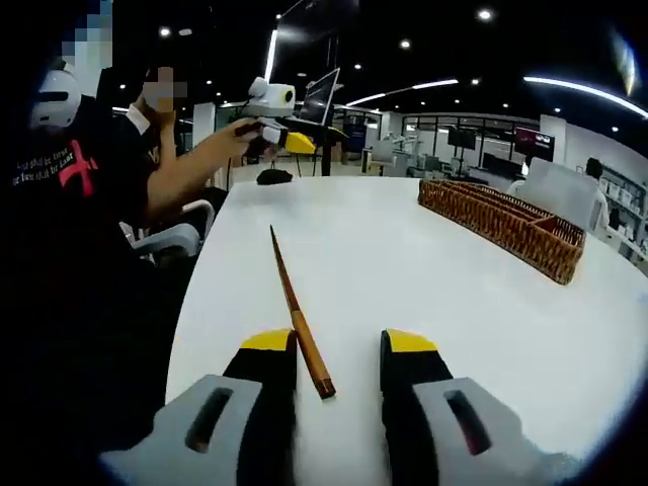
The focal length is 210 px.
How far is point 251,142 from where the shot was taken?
338mm

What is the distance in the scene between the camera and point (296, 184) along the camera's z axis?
1.782 ft

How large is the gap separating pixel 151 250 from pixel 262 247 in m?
0.380

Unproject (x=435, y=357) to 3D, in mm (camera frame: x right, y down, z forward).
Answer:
(44, 54, 75)

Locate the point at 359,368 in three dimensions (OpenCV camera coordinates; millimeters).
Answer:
(14, 75, 105)

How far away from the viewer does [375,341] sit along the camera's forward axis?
12.3 cm

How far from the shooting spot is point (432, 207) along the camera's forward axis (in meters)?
0.381

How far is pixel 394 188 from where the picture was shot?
0.556m

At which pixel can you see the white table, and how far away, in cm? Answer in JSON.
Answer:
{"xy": [426, 274], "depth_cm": 19.2}

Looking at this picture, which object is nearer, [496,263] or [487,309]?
[487,309]

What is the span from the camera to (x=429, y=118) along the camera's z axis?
5063mm

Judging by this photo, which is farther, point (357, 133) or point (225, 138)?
point (357, 133)

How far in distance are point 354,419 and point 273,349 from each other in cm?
5.4

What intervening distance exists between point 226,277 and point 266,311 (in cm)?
6.0

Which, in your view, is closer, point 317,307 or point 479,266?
point 317,307

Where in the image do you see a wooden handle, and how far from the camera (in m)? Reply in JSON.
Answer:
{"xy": [296, 309], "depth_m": 0.142}

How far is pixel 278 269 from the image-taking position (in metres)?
0.187

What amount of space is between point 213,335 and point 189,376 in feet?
0.117

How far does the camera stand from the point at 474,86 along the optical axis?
10.344 feet
